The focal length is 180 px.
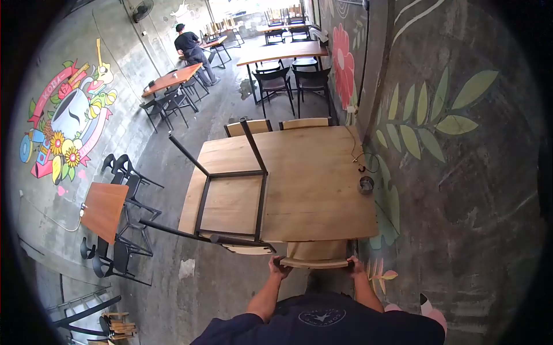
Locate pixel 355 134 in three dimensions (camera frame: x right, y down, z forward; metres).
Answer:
(0.463, -0.261, 1.016)

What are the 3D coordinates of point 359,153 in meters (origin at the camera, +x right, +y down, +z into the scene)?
(0.447, -0.129, 0.931)

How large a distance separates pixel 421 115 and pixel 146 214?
2772 millimetres

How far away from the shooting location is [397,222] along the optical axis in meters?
0.668

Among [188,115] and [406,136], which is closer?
[406,136]

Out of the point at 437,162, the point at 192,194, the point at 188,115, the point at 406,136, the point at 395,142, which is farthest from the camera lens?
the point at 188,115

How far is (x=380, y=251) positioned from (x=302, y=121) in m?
0.958

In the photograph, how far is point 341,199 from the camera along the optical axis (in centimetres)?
81.3

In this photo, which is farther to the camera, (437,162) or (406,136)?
(406,136)

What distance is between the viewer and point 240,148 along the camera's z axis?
114.8cm

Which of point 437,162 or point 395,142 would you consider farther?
point 395,142

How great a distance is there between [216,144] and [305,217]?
33.02 inches

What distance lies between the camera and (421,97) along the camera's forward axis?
420 mm

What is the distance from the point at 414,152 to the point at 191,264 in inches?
79.86

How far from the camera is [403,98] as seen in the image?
0.550 m

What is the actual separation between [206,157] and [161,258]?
147.6cm

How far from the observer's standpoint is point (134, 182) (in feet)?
5.700

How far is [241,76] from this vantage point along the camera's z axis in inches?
136.45

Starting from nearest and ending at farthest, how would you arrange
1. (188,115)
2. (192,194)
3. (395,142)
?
(395,142)
(192,194)
(188,115)

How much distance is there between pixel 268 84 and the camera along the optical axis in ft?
6.748

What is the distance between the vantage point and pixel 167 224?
1.745 m

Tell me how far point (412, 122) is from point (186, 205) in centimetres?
123.3

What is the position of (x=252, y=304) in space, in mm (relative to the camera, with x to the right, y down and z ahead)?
(-88, 392, 431)
